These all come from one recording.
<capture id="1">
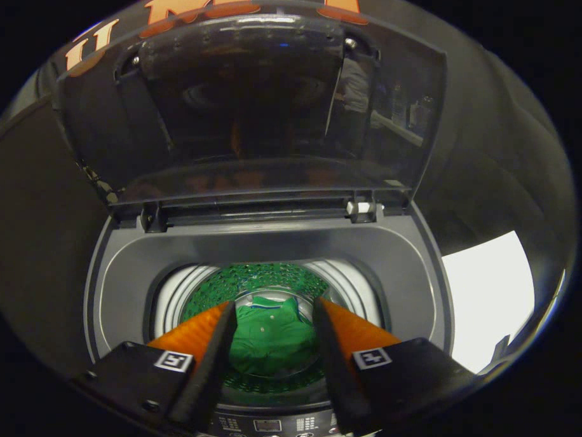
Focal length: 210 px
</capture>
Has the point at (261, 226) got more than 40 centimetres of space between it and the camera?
no

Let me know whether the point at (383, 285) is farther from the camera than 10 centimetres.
yes

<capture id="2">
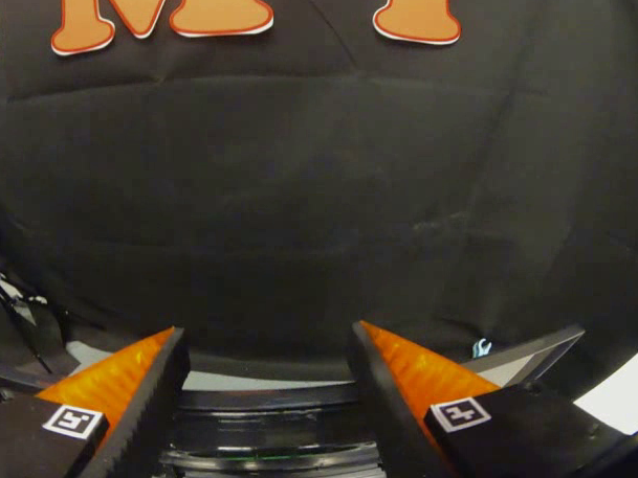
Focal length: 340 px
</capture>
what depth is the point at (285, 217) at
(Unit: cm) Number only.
69.0

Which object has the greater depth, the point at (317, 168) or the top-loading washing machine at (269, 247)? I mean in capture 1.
top-loading washing machine at (269, 247)

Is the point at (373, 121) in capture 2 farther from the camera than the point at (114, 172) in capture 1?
yes

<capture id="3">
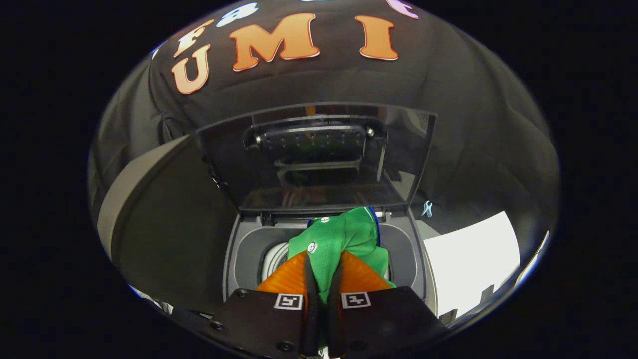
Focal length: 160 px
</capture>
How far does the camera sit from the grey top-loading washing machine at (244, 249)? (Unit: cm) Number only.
30.4

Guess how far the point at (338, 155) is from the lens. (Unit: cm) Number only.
24.6

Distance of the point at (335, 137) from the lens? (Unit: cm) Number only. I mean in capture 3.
22.4

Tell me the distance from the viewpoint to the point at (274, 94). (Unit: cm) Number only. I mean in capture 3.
60.3

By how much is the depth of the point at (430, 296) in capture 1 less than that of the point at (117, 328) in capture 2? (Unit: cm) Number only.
78.9

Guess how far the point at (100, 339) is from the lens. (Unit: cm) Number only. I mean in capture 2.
108.0

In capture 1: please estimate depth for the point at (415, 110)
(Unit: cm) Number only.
14.4

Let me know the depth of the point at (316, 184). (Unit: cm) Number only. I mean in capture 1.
20.8

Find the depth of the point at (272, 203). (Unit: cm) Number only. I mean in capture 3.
33.1

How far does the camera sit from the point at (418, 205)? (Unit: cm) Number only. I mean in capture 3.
108.1

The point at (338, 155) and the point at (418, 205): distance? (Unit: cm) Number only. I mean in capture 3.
111.6

